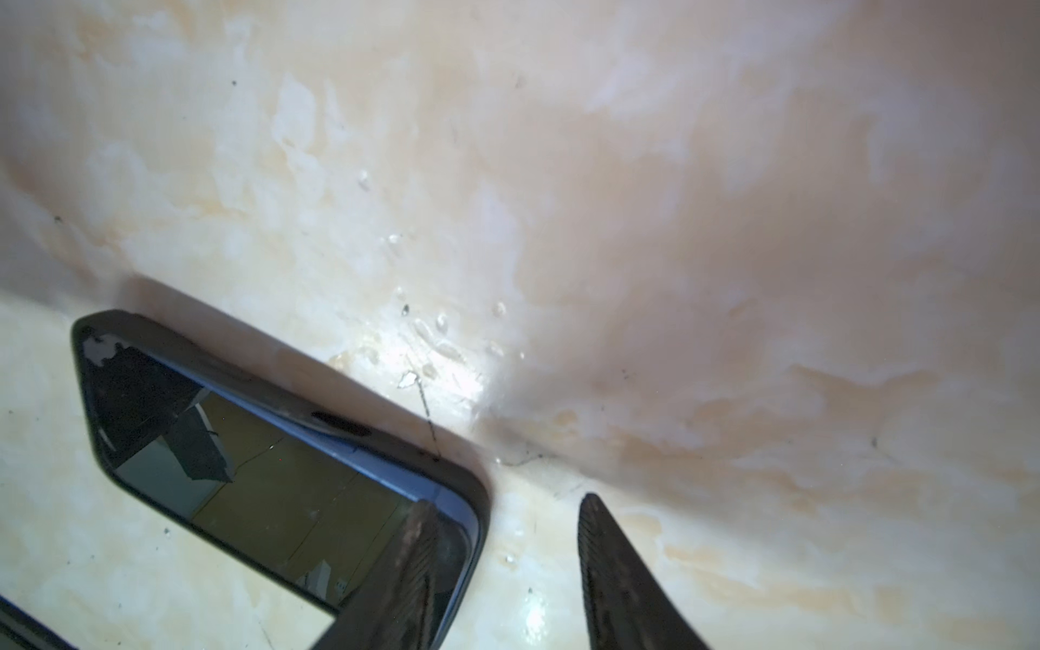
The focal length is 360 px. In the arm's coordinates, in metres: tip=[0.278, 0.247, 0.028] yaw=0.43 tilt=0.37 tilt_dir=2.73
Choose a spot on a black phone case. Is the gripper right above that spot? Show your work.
Black phone case: at (473, 483)
Where the gripper would land: (515, 472)
Error right in the image ≈ -0.013 m
Error up in the image ≈ -0.004 m
Image right, in the arm's axes = (cos(yaw), sin(yaw)) = (cos(0.43), sin(0.43)) = (0.909, 0.417)
Image up, in the arm's axes = (-sin(yaw), cos(yaw)) = (-0.417, 0.909)
Move = error right × image right + error up × image up = -0.013 × (0.909, 0.417) + (-0.004) × (-0.417, 0.909) = (-0.010, -0.009) m
Target = tip + move = (0.278, 0.247) + (-0.010, -0.009) = (0.268, 0.238) m
Length of the move = √((-0.010)² + (-0.009)²) = 0.013 m
Lined up (within 0.02 m)? 0.013 < 0.02, so yes
